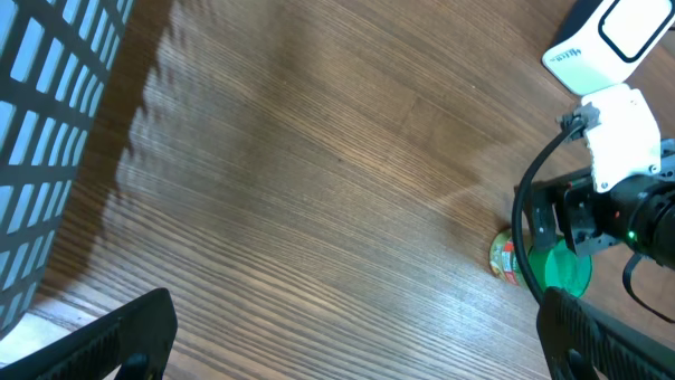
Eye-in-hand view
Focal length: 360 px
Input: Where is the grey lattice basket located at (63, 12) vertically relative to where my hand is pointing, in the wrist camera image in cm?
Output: 6.8 up
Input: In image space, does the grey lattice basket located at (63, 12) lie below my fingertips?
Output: no
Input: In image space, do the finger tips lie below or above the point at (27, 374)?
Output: above
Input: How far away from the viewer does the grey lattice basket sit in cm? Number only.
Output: 17.0
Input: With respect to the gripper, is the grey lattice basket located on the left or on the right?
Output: left
